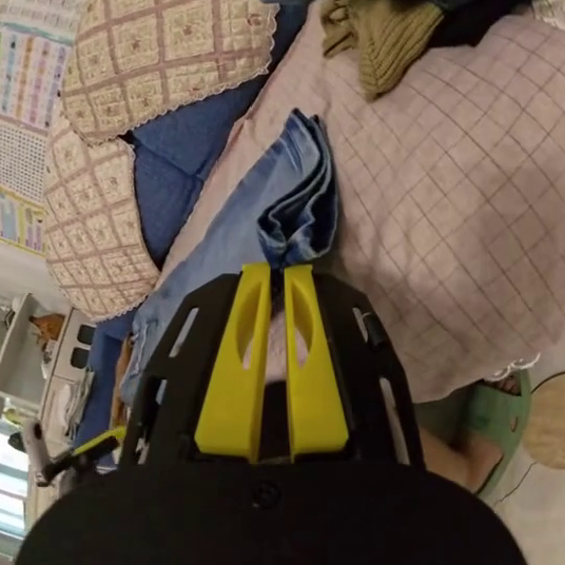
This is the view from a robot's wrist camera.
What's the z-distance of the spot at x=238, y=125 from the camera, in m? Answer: 0.560 m
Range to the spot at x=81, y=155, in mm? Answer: 741 mm
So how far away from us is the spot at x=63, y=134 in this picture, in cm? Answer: 71.9 cm
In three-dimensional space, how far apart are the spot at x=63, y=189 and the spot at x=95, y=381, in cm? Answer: 86.6 cm
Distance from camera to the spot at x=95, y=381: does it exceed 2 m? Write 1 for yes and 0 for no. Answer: 0
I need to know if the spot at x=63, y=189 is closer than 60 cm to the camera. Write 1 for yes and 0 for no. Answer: 0
